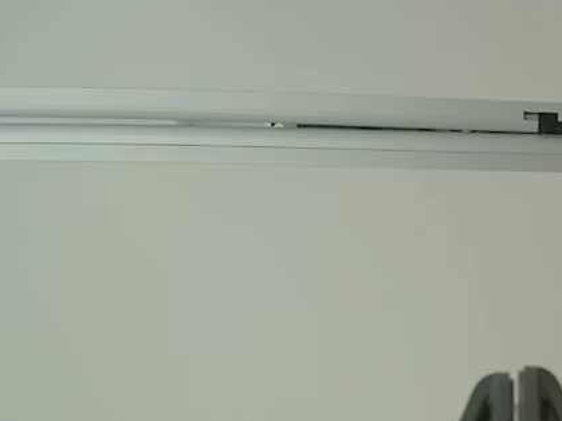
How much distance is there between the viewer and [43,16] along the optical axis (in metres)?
0.790

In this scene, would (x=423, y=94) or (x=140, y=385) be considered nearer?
(x=423, y=94)

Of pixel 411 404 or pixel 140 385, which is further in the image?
pixel 140 385

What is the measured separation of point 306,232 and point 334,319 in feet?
0.357

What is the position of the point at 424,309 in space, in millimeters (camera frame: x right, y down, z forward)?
(155, 108, 747)

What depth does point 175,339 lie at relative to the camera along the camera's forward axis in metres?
0.872

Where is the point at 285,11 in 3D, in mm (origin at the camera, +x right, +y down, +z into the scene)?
(9, -186, 700)

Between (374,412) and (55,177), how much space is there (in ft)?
1.438

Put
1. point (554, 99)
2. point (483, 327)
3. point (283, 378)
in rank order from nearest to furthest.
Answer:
point (554, 99), point (483, 327), point (283, 378)

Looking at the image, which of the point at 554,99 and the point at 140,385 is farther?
the point at 140,385

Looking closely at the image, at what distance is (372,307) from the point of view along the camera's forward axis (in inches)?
30.37

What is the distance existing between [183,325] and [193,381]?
7.9 centimetres

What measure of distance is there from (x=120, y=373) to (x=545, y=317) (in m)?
0.538

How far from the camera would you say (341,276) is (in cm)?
77.2

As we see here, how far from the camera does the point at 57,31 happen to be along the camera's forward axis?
2.595ft

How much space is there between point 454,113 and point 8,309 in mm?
595

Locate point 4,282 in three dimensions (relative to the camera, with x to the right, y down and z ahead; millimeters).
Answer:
(-313, 92, 920)

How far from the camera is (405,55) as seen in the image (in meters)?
0.672

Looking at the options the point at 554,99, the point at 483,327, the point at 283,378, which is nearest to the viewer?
the point at 554,99

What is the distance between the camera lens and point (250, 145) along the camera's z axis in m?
0.760

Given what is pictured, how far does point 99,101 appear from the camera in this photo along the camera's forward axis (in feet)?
2.625

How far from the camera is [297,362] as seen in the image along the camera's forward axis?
82.8cm

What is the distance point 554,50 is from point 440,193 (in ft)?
0.601
